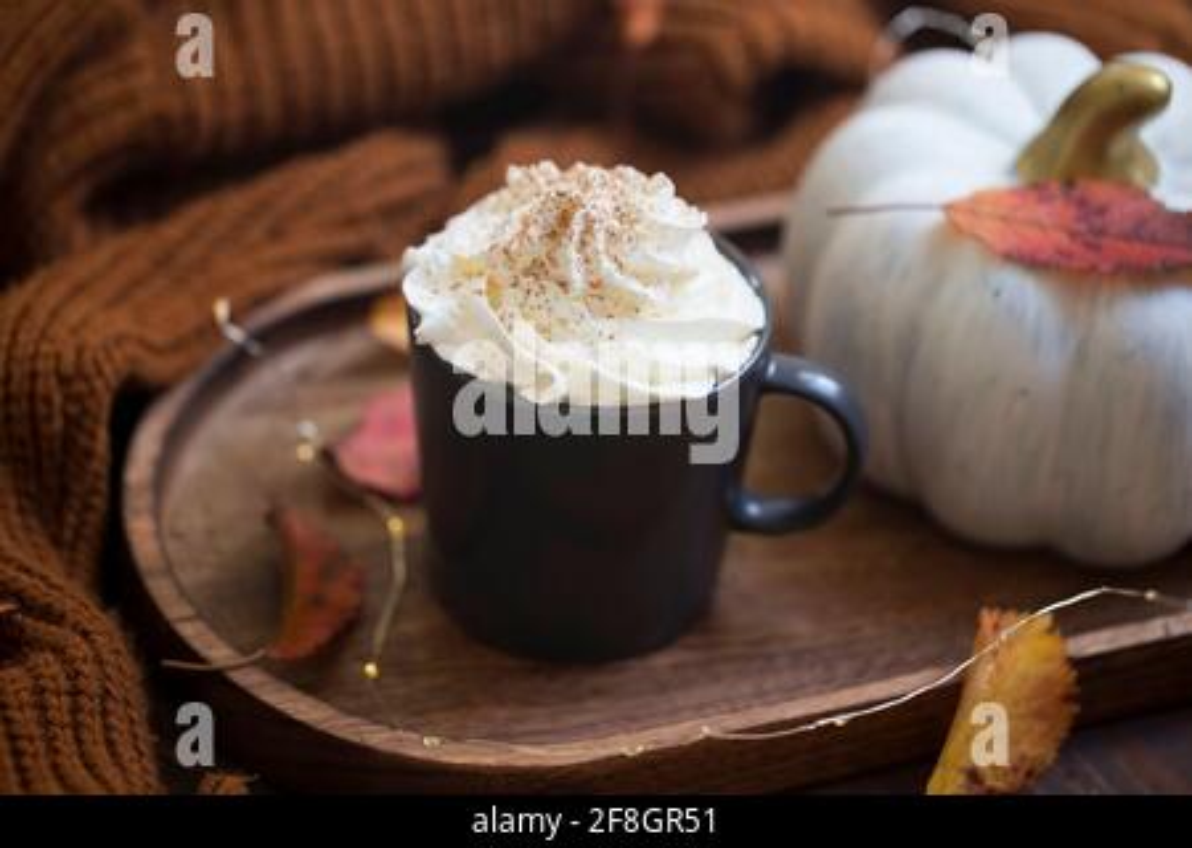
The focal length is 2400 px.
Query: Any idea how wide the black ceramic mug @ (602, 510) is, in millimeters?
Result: About 98 mm across.
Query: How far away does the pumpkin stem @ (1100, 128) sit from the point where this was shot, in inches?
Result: Approximately 23.6 in.
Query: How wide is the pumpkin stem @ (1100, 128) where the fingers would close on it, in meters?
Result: Maybe 0.030 m.
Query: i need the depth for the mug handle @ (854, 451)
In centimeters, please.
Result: Its depth is about 59.0 cm.
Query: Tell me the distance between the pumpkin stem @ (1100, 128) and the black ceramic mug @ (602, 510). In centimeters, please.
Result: Around 16.0 cm, point to point.
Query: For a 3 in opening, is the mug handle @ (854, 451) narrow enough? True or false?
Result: true
